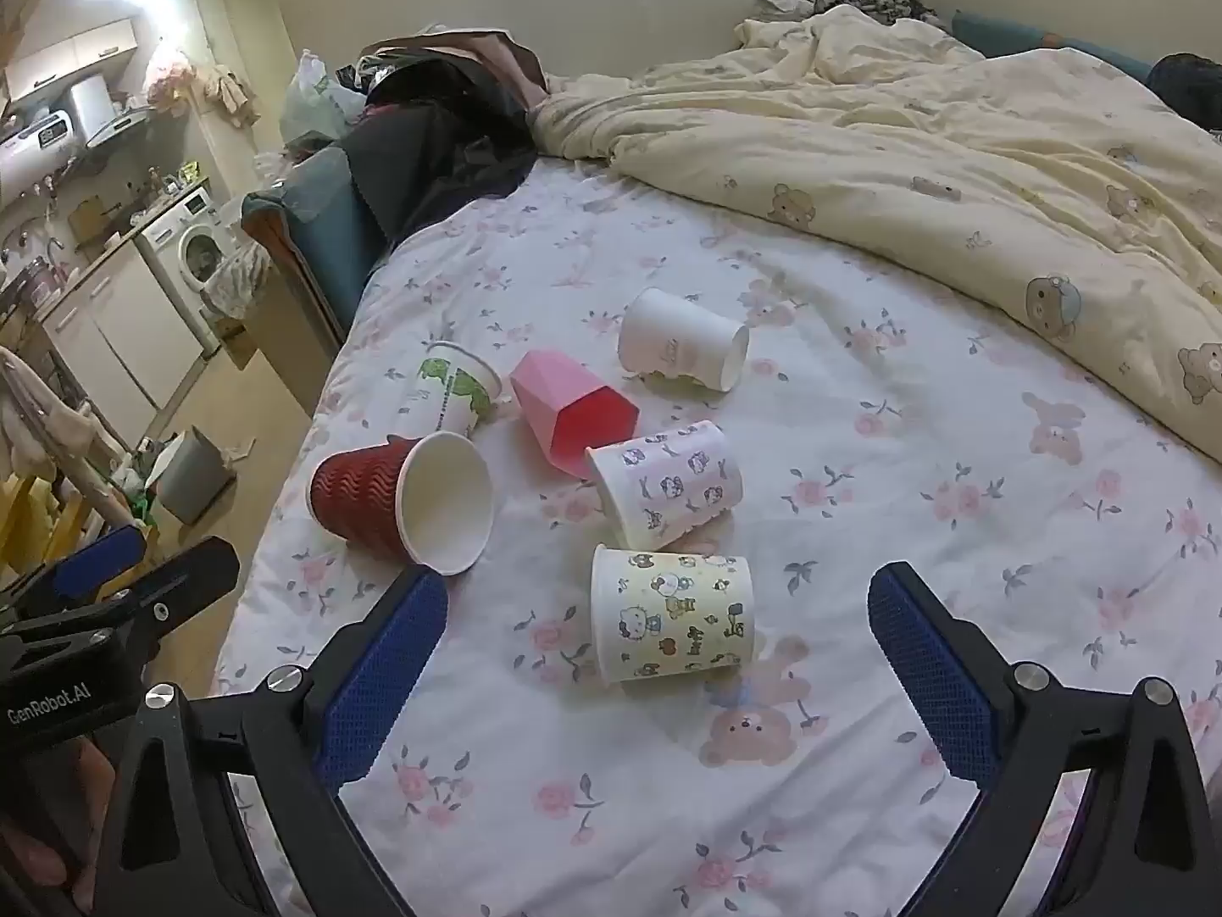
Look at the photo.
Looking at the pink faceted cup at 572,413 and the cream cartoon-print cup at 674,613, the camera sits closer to the cream cartoon-print cup.
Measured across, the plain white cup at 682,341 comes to 2.3 inches.
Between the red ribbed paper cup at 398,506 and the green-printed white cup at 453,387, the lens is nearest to the red ribbed paper cup.
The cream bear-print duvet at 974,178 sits 17.2 inches from the camera.
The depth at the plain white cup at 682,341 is 14.4 inches.
